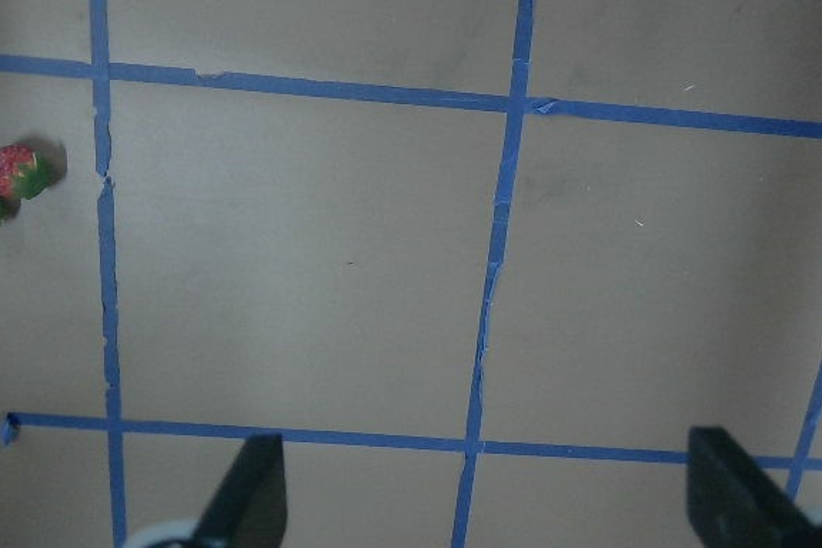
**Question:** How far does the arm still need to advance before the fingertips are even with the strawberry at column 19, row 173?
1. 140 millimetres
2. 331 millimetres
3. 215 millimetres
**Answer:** 3.

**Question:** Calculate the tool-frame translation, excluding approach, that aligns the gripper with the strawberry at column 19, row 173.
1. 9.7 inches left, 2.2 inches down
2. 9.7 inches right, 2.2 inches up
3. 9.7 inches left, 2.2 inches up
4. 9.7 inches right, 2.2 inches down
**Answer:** 3.

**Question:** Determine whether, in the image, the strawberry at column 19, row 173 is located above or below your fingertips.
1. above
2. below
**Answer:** 1.

